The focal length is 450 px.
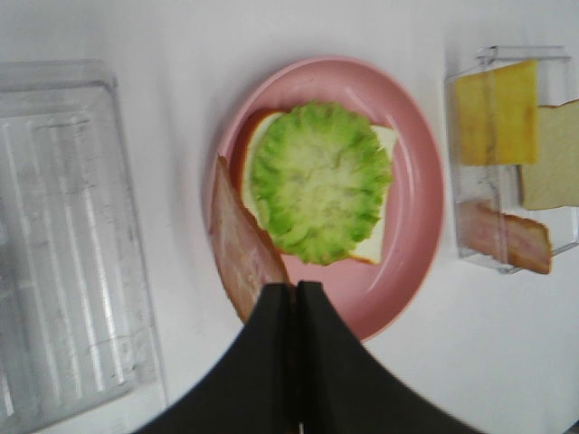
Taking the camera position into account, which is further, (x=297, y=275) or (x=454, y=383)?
(x=454, y=383)

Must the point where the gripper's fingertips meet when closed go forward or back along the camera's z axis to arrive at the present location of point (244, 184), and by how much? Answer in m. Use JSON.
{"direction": "forward", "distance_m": 0.169}

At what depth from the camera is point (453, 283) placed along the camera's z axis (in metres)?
0.438

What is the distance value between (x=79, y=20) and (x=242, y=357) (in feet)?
0.819

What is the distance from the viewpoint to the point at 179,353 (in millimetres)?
295

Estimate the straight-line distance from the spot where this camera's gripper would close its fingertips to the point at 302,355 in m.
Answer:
0.024

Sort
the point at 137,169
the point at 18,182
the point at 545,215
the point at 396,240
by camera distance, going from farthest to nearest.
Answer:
1. the point at 545,215
2. the point at 396,240
3. the point at 137,169
4. the point at 18,182

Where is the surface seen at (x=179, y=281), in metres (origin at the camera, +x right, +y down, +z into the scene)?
(-0.071, 0.056, 0.294)

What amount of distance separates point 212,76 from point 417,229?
0.693ft

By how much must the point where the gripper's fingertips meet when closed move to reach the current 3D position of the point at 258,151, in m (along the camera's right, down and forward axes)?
(-0.019, -0.062, 0.171)

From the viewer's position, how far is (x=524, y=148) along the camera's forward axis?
1.193 ft

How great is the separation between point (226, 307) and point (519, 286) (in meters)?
0.351

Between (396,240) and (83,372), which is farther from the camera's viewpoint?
(396,240)

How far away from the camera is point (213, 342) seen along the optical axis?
30.7 cm

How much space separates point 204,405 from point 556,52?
497mm

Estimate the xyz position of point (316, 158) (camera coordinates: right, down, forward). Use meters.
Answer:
(0.020, -0.027, 0.313)

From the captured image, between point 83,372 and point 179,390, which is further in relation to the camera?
point 179,390

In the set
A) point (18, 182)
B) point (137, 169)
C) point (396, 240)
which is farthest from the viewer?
point (396, 240)

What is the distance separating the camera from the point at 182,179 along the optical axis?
294mm

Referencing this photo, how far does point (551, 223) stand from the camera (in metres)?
0.485

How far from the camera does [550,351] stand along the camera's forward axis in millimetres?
531

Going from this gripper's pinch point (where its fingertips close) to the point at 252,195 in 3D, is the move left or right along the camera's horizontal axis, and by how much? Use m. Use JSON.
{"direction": "left", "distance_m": 0.023}

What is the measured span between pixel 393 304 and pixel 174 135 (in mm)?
216

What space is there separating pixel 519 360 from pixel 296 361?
0.486 meters

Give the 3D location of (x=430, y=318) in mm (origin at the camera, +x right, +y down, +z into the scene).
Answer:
(133, 114, 421)

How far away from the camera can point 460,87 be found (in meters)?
0.411

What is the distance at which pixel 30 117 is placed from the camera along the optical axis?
9.78 inches
